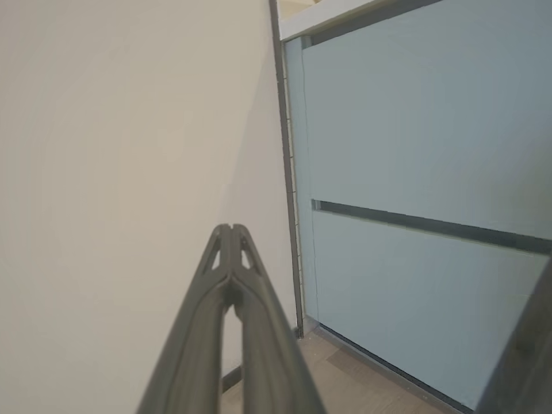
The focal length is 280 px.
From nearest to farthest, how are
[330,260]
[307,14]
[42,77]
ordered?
[42,77], [307,14], [330,260]

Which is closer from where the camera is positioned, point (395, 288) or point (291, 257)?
point (395, 288)

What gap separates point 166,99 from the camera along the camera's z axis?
0.567 m

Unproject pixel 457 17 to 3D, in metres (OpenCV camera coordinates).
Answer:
(0.270, -0.283, 0.434)

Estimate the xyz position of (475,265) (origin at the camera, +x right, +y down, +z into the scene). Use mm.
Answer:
(350, 103, 538)

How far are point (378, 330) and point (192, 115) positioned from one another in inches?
27.57

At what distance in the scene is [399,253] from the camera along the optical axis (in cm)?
64.5

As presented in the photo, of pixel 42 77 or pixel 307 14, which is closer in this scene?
pixel 42 77

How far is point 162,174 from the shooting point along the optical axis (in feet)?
1.994

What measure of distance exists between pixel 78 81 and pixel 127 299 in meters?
0.474

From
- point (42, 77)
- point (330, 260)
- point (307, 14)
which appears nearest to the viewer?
point (42, 77)

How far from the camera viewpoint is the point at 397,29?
1.636 ft

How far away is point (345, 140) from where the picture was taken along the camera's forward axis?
2.138 feet

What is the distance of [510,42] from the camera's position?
401 mm

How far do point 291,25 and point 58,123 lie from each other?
0.537 meters

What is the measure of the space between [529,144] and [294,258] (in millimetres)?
634

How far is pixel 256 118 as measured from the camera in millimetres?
720

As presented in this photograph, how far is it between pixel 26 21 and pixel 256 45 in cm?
45.9

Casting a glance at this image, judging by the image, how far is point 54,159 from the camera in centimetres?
46.9

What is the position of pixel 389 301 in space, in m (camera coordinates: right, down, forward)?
(0.264, 0.221, 0.703)

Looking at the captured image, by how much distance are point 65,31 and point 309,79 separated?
498 mm

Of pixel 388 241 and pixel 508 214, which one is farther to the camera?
pixel 388 241

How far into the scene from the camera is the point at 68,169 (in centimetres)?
48.5
